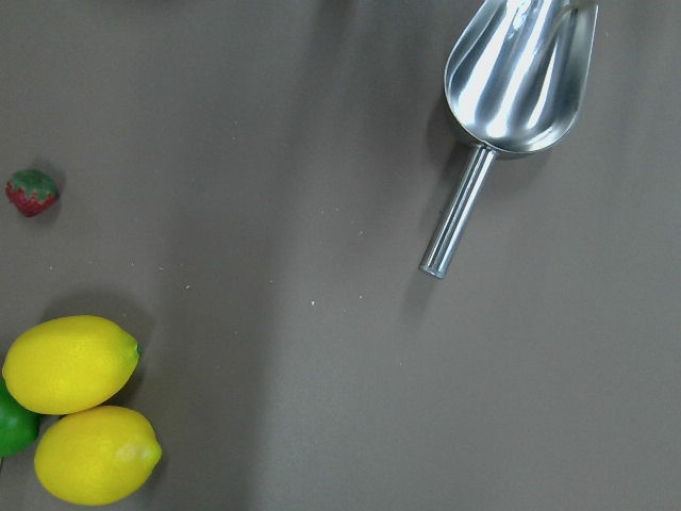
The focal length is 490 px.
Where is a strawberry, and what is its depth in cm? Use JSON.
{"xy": [32, 191], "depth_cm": 34.9}
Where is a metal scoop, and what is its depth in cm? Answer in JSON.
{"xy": [516, 69], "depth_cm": 34.9}
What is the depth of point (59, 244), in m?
0.378
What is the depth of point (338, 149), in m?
0.376
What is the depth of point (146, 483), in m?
0.388
